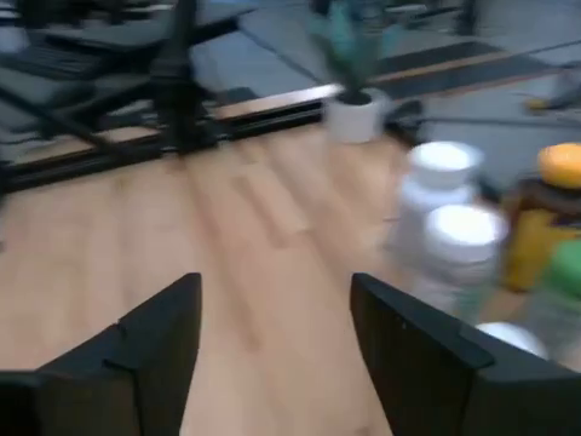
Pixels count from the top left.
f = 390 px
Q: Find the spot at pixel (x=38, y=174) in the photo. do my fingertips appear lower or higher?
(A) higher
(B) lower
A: B
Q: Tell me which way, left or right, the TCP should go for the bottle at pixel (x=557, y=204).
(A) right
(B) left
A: A
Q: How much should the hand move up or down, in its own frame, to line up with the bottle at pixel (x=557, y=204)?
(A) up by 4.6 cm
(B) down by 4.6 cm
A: B
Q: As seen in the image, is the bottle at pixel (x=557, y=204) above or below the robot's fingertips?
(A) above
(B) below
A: A
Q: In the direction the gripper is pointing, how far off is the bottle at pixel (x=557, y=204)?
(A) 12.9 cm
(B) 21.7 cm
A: B
